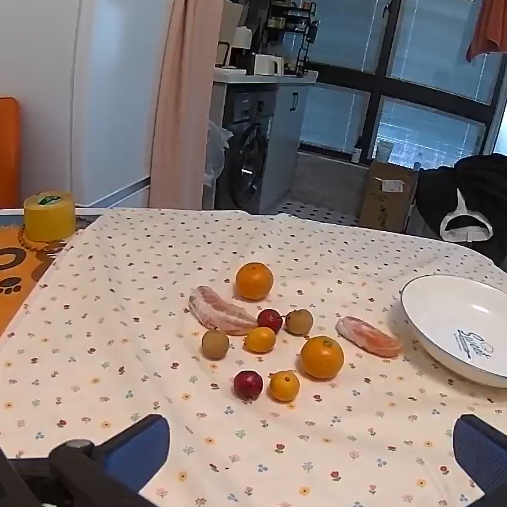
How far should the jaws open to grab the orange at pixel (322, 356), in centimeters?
3.8
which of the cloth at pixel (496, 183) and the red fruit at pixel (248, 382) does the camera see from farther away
cloth
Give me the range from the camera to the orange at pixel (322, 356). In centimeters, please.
38.2
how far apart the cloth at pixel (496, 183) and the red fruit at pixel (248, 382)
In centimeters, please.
126.8
